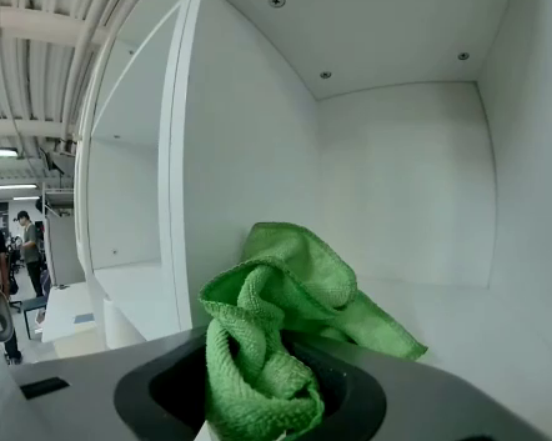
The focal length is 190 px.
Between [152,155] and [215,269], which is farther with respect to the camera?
[152,155]

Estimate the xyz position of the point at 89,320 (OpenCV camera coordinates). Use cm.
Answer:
(-118.2, 62.0, 75.9)

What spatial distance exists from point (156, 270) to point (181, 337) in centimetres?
34.1

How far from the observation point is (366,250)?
0.866 ft

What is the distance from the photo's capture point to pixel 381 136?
0.247 metres

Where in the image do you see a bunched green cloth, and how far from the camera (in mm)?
(280, 310), 94 mm

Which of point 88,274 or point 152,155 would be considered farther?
point 152,155

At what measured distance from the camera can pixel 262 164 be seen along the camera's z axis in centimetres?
16.0

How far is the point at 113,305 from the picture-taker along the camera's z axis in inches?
17.22

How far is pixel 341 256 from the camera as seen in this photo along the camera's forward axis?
28.3cm

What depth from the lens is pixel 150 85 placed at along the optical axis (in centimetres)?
21.1

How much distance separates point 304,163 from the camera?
0.236m

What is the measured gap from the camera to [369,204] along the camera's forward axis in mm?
261

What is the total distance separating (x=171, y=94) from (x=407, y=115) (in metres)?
0.289

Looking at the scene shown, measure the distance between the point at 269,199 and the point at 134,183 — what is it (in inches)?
16.84

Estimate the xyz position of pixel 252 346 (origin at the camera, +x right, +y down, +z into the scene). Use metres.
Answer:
(-0.010, 0.058, 0.075)

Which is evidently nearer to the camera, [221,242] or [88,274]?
[221,242]

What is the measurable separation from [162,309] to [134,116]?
34.6cm
